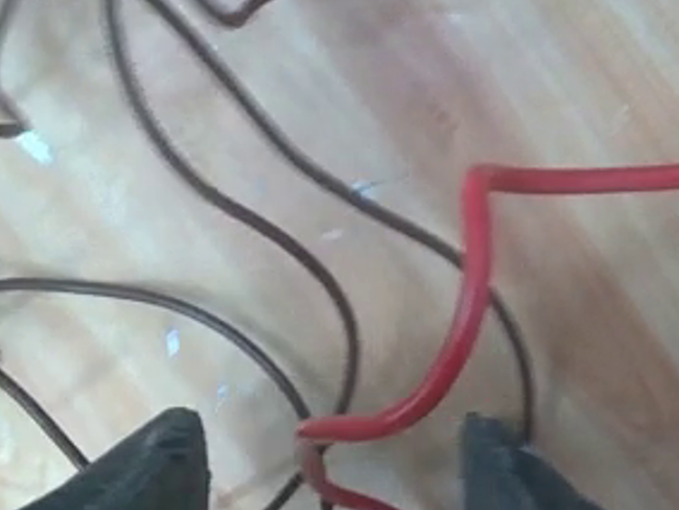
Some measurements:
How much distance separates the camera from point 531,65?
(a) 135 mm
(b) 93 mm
a
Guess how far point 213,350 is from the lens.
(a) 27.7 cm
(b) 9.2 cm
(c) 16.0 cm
c
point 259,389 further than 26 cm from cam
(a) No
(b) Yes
a
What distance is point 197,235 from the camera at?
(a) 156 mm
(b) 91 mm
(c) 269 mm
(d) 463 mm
a
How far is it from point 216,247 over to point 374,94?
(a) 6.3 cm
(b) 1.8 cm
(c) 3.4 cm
c
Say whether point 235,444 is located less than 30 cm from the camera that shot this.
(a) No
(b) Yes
b
